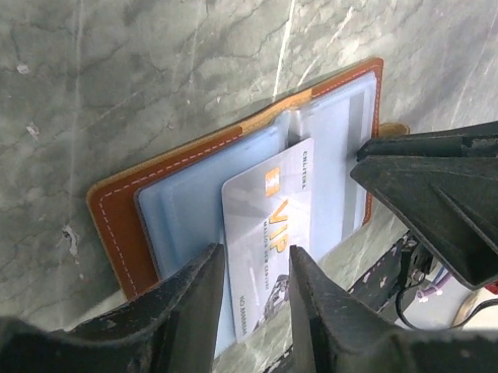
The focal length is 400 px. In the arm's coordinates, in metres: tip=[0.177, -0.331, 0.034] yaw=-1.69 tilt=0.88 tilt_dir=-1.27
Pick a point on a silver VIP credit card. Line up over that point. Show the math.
Silver VIP credit card: pixel (268, 224)
Spot straight below the gripper: (243, 238)
Error right in the image: about 0.015 m
Error up in the image: about -0.001 m
Image right, in the arm's axes = (cos(yaw), sin(yaw)) = (cos(-1.69), sin(-1.69)) = (-0.119, -0.993)
Image up, in the arm's axes = (-sin(yaw), cos(yaw)) = (0.993, -0.119)
Move = error right * image right + error up * image up = 0.015 * (-0.119, -0.993) + (-0.001) * (0.993, -0.119) = (-0.003, -0.015) m
New position = tip + move = (0.177, -0.331) + (-0.003, -0.015) = (0.174, -0.346) m
Length of the move = sqrt((-0.003)^2 + (-0.015)^2) = 0.015 m
Lined up already (within 0.02 m)? 0.015 < 0.02, so yes
